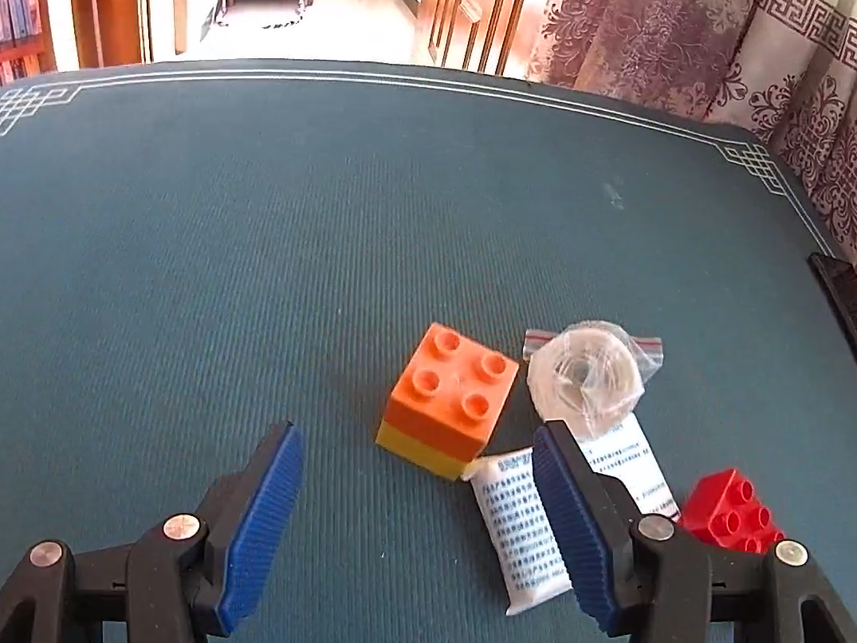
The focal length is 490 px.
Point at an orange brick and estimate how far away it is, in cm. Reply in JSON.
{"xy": [450, 393], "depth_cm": 14.3}
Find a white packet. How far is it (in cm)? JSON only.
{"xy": [534, 573], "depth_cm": 13.2}
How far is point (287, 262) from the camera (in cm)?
21.3
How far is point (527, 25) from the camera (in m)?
0.472
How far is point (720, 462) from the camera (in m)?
0.187
